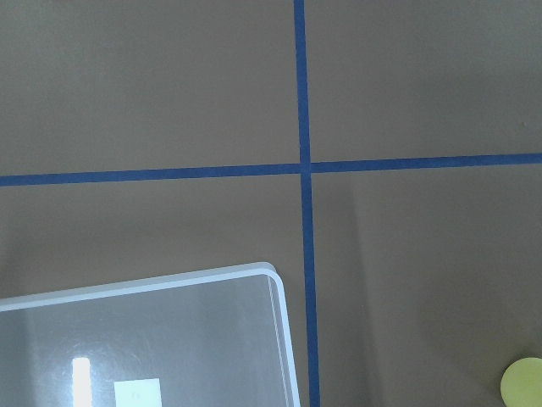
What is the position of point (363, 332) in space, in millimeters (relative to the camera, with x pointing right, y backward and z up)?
(88, -374, -120)

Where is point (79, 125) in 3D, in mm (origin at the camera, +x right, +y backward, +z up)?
(-187, -383, 78)

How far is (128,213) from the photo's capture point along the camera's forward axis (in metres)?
0.382

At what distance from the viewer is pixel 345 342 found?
1.228ft

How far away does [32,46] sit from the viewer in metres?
0.385

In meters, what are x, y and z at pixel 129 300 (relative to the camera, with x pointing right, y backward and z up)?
(-0.136, -0.380, -0.091)

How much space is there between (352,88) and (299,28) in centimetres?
7.7

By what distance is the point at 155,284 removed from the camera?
0.301m

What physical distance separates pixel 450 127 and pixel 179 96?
0.849 feet

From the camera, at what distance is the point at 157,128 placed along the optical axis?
0.380m

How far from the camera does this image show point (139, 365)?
380 millimetres

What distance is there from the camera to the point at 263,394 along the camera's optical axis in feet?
1.233

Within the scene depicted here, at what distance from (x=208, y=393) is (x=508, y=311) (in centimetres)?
29.4

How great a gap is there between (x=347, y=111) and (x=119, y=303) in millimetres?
285

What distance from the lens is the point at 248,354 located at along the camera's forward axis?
0.376 meters

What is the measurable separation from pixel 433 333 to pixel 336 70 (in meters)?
0.264

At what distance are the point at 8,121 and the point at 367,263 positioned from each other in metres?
0.376

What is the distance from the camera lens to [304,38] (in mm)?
375
